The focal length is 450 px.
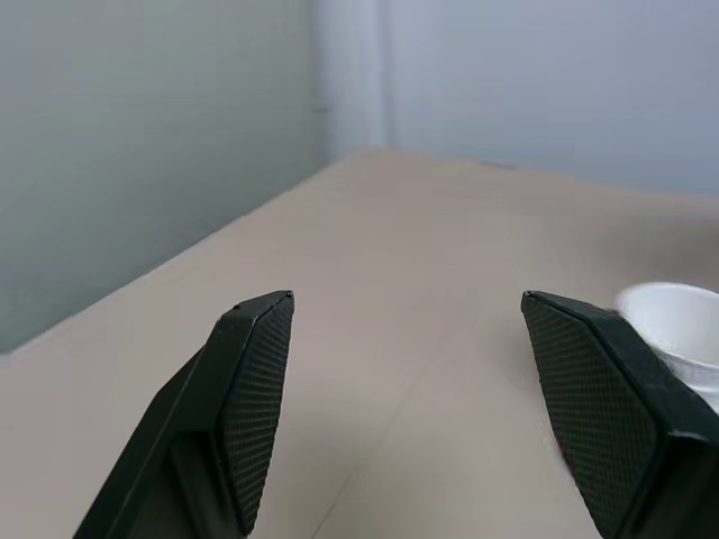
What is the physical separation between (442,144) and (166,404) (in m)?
0.893

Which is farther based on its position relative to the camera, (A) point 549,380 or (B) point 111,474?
(A) point 549,380

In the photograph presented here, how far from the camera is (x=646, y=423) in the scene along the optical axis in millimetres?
59

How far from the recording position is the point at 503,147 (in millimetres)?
840

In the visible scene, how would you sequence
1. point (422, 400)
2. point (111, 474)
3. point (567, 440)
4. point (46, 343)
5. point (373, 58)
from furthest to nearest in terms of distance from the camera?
point (373, 58) → point (46, 343) → point (422, 400) → point (567, 440) → point (111, 474)

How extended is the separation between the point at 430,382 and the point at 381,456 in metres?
0.086

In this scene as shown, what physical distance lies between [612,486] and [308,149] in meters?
0.931

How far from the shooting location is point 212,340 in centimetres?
7.2

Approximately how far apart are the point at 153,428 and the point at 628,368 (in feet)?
0.226

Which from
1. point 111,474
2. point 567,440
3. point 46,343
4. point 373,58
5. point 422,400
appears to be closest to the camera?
point 111,474

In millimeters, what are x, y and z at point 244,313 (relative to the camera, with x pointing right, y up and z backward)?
(-21, -8, -80)

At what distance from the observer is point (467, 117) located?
84.2 centimetres

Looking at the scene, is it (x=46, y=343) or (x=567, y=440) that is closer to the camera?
(x=567, y=440)

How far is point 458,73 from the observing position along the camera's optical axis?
81.3 cm

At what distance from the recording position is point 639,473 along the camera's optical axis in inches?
2.40

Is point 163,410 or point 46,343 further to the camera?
point 46,343

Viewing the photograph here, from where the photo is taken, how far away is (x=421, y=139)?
905 mm

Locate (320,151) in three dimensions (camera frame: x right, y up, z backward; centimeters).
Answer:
(-8.6, 26.4, -96.7)

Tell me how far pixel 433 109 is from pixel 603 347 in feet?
2.838

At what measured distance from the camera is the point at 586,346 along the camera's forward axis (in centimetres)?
7.3

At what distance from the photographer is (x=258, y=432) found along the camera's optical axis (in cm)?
7.4

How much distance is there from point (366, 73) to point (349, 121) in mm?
107

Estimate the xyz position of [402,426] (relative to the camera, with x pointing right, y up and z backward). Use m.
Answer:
(0.034, -0.123, -0.353)
